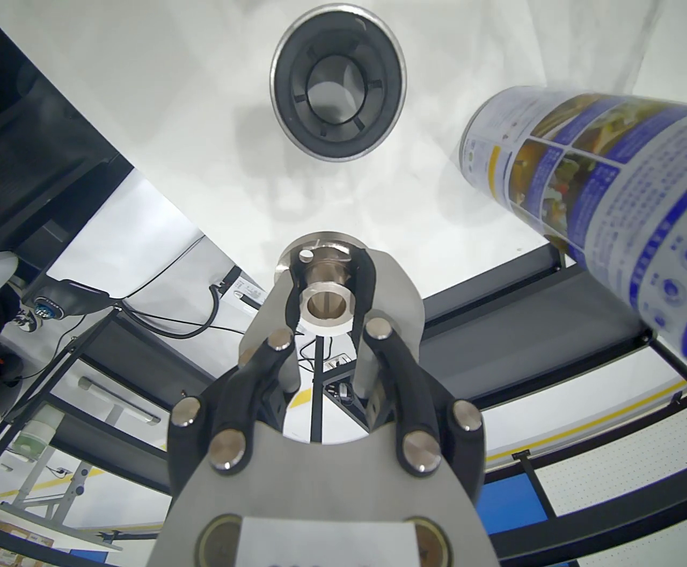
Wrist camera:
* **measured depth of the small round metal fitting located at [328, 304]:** 0.127 meters
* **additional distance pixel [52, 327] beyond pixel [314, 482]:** 1.013 meters
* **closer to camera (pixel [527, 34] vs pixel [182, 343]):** pixel [527, 34]
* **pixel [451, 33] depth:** 0.130 meters
